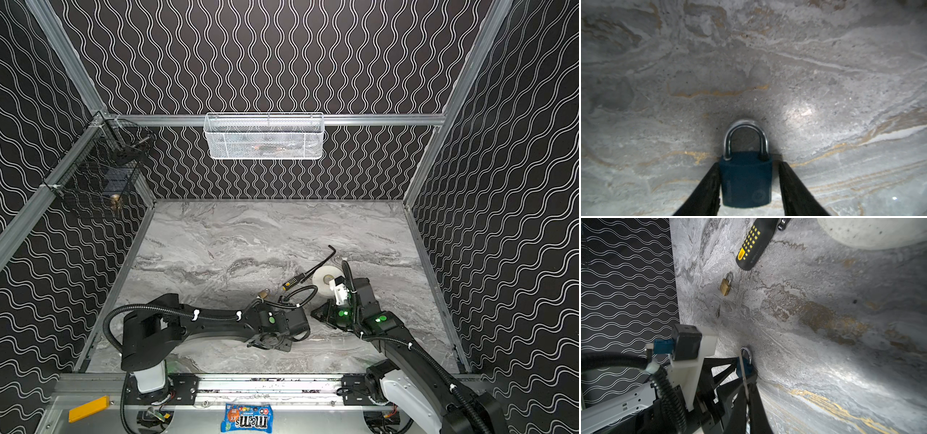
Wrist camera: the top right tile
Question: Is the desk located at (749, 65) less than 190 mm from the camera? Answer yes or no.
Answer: Yes.

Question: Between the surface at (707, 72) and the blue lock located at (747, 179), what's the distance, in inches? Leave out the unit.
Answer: 2.9

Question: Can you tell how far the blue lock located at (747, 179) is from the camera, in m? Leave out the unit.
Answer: 0.083

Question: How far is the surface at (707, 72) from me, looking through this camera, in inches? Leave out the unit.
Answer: 3.2

